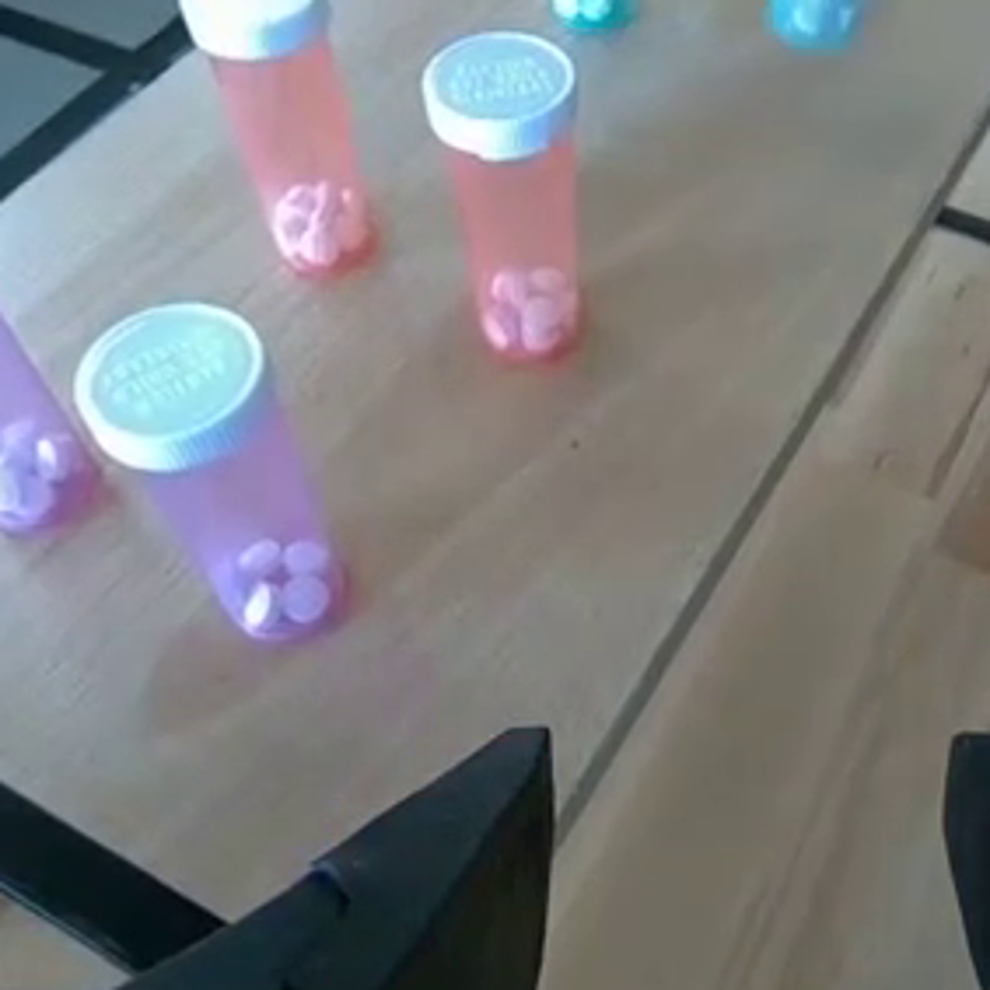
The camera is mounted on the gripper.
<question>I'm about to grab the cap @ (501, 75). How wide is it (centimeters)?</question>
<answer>~2.6 cm</answer>
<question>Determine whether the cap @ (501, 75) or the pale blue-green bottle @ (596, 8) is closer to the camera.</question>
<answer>the cap</answer>
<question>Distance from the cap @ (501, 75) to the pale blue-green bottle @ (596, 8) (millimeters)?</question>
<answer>~126 mm</answer>
